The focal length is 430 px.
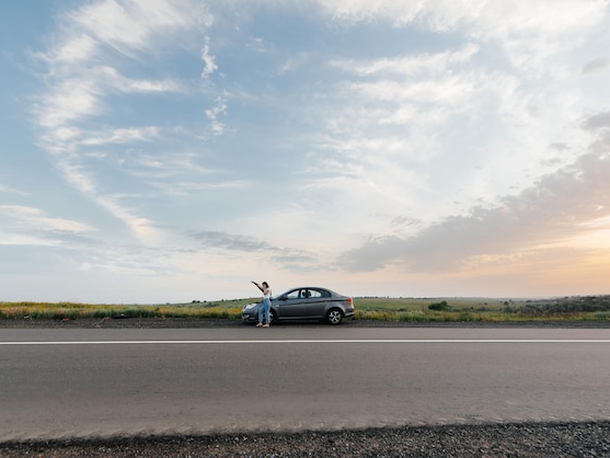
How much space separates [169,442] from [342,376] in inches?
137

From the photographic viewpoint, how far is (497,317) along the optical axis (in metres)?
22.1

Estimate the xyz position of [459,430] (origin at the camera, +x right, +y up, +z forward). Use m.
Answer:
(1.83, -2.40, 5.16)

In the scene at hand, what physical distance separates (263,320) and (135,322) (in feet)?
16.5

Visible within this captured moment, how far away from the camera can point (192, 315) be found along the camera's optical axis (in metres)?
21.1

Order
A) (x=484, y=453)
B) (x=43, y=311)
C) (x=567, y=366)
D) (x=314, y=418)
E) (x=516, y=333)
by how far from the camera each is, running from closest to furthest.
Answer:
(x=484, y=453), (x=314, y=418), (x=567, y=366), (x=516, y=333), (x=43, y=311)

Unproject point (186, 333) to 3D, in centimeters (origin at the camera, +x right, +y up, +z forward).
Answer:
(-354, -314, 1281)

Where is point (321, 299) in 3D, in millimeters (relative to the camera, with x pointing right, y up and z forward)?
(675, -2949, 17872)

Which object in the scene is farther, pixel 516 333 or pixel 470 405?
pixel 516 333

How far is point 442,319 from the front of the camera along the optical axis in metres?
20.2

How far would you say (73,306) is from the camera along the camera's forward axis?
33.4 meters

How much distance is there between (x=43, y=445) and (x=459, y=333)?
39.6 feet

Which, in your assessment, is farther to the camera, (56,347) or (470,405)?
(56,347)

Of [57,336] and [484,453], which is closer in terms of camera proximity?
[484,453]

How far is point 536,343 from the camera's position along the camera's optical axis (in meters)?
11.7

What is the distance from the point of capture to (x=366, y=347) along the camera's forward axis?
1040cm

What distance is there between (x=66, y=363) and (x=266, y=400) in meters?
4.50

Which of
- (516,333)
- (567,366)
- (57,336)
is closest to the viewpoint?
(567,366)

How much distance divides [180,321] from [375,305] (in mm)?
33620

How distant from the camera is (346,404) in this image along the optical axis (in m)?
5.92

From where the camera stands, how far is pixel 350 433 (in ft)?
16.3

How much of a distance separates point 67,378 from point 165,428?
3091 millimetres

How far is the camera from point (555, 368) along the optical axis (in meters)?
8.49
